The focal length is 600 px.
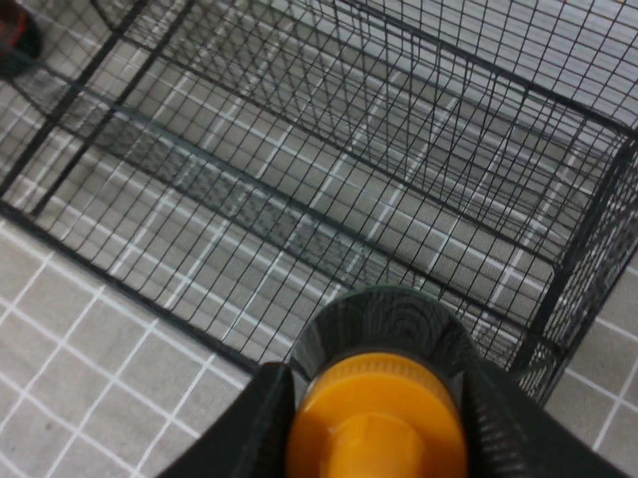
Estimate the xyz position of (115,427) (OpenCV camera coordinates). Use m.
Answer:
(-0.135, 0.125, 0.410)

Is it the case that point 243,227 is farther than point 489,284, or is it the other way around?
point 243,227

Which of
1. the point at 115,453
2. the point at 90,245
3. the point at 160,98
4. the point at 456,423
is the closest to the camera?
the point at 456,423

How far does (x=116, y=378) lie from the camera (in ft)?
1.379

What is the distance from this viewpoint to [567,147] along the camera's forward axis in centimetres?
42.7

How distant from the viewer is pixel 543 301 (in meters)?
0.375

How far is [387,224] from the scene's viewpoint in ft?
1.399

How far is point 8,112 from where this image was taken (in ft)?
1.647

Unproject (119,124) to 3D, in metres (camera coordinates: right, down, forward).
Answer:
(-0.154, -0.089, 0.482)

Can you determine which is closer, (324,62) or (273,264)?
(273,264)

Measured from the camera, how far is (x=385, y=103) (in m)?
0.459

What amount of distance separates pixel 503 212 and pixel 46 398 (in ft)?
1.111

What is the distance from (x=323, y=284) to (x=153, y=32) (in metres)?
0.257

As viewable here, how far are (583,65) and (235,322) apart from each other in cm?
28.0

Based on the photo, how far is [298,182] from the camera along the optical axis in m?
0.449

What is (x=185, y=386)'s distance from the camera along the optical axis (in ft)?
1.352

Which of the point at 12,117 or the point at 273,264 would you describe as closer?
the point at 273,264

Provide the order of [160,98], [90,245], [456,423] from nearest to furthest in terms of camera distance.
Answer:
[456,423] → [90,245] → [160,98]

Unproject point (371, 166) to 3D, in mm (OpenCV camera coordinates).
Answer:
(39, -53, 442)

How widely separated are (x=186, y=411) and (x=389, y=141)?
0.782ft

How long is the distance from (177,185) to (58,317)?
0.125 meters

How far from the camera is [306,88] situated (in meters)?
0.472

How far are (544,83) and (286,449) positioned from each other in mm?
359
